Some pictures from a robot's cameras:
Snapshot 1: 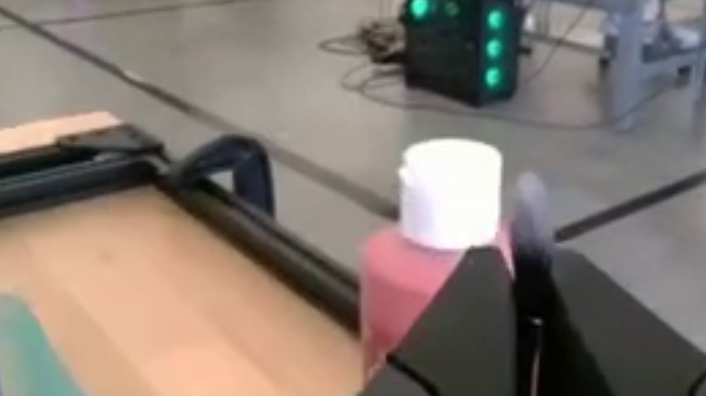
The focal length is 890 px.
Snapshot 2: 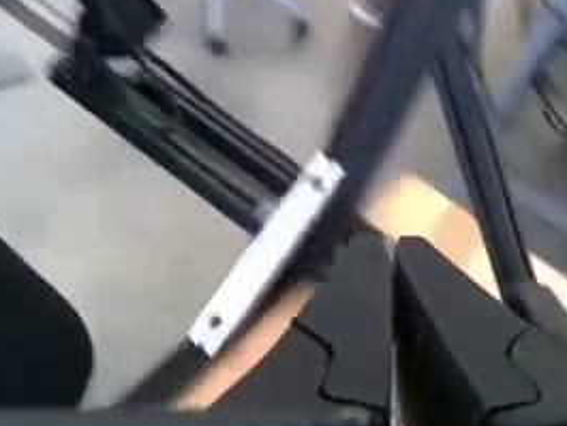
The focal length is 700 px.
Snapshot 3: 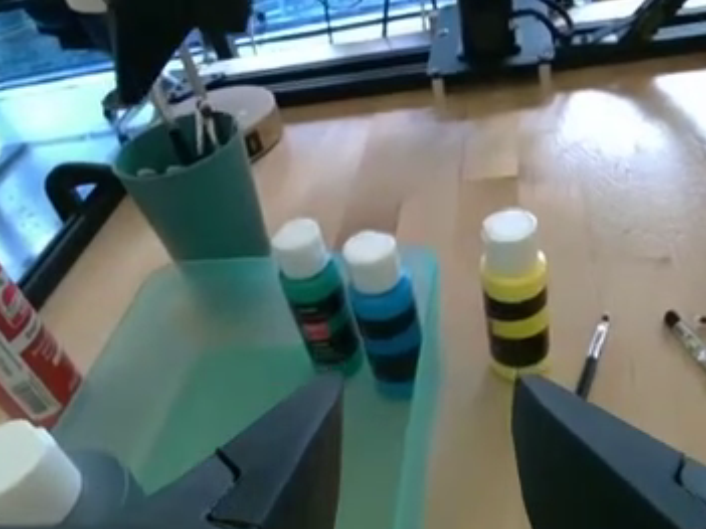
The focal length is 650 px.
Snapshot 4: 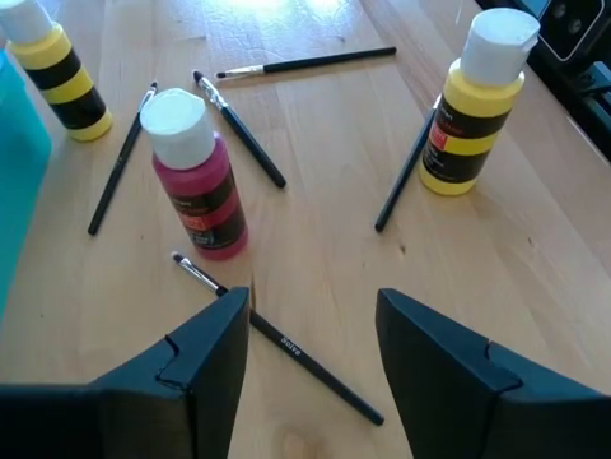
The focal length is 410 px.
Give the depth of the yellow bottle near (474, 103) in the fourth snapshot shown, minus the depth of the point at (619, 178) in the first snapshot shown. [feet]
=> -8.6 feet.
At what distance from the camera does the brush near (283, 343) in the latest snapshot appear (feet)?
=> 0.7 feet.
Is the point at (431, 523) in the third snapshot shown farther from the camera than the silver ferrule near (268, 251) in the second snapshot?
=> No.
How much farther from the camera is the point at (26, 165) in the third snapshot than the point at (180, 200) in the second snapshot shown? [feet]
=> 4.0 feet.
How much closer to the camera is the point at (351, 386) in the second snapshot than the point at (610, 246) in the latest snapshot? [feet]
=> 0.6 feet.
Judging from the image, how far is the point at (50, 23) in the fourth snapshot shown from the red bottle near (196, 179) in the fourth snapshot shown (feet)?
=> 0.5 feet.
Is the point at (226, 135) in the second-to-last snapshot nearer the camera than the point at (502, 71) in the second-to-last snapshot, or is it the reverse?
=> The point at (226, 135) in the second-to-last snapshot.
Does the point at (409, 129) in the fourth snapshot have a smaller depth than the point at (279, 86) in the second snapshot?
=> Yes.
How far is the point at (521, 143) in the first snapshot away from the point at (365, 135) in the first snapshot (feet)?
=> 1.8 feet.
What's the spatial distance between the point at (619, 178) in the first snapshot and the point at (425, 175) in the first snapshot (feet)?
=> 8.9 feet.
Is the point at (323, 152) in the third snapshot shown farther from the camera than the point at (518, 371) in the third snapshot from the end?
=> Yes.
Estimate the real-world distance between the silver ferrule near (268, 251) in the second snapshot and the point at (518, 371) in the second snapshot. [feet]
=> 1.4 feet.
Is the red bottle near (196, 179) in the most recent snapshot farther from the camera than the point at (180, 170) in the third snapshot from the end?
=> No.
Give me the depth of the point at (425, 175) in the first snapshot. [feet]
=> 0.8 feet.
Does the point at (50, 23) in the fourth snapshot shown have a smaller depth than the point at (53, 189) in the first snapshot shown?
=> Yes.
